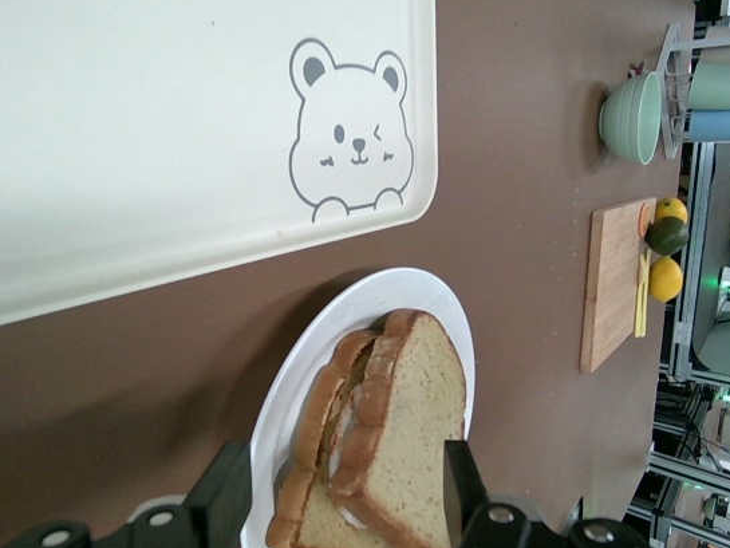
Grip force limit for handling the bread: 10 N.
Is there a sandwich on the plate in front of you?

Yes, there is.

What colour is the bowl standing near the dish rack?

The bowl is light green.

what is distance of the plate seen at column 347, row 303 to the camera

290 mm

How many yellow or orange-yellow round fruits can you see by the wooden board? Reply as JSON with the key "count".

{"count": 2}

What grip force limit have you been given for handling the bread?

The grip force limit for handling the bread is 10 N.

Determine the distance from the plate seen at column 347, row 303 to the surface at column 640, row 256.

782 mm

